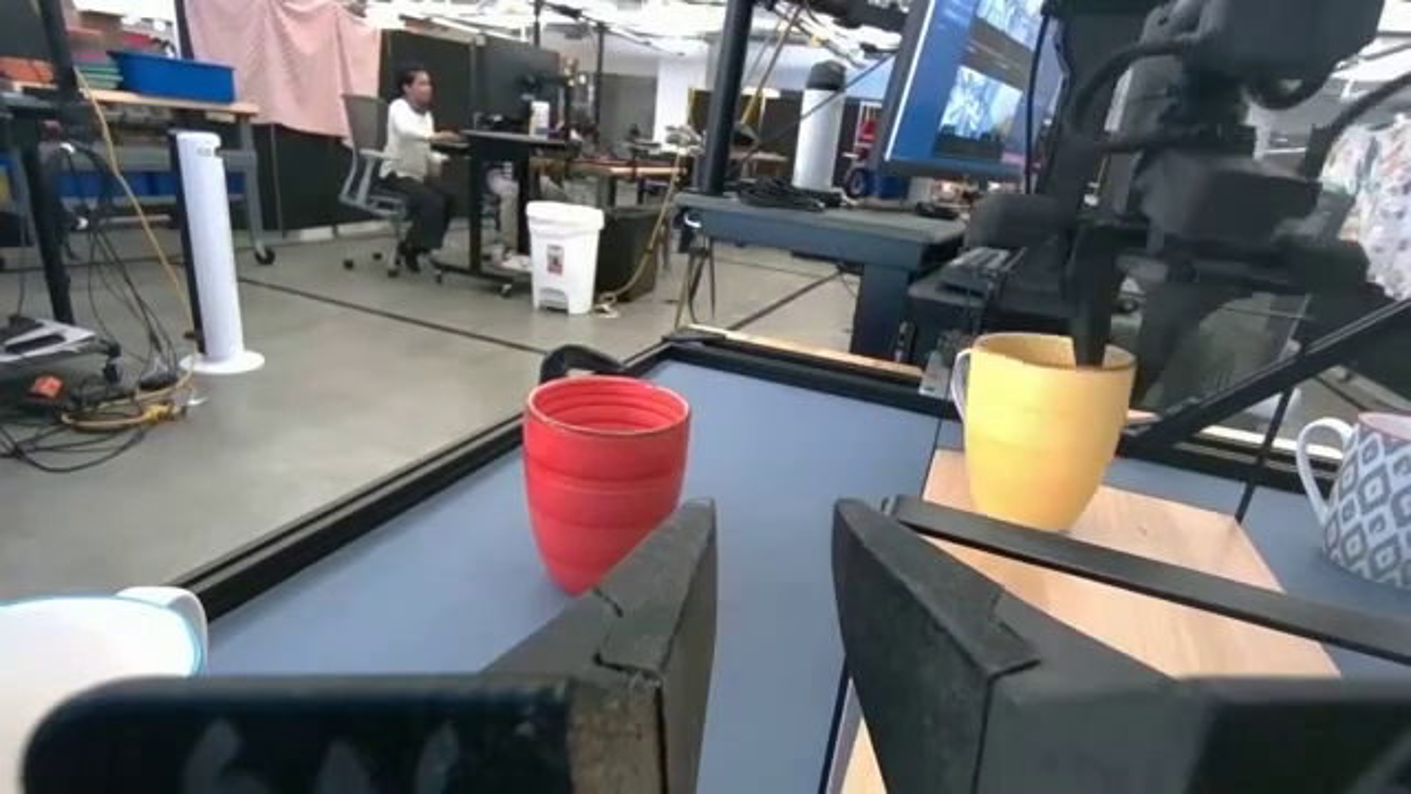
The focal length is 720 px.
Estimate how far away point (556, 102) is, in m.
3.697
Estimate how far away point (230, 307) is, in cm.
261.0
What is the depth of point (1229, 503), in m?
0.594
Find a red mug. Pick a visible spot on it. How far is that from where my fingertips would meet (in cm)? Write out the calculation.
Where the fingertips would meet: pixel (777, 528), depth ≈ 11.0 cm
Red mug: pixel (580, 440), depth ≈ 35.1 cm
Forward = object depth − fingertip depth = 35.1 − 11.0 = 24.1 cm
Right of the fingertips ≈ -7.4 cm
Down from the fingertips ≈ -0.1 cm
Total distance = √(forward² + right² + down²) = √(24.1² + (-7.4)² + (-0.1)²) = 25.2 cm
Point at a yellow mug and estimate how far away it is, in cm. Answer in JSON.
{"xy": [1041, 406], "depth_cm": 39.0}
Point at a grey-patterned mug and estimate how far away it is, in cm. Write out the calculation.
Position in the image: (1363, 514)
Opposite edges: (1353, 426), (1353, 572)
Apparent size = 572 − 426 = 146 px
Actual size ≈ 10.5 cm
Depth = focal length × actual size ÷ apparent size = 720 × 10.5 ÷ 146 = 51.8 cm
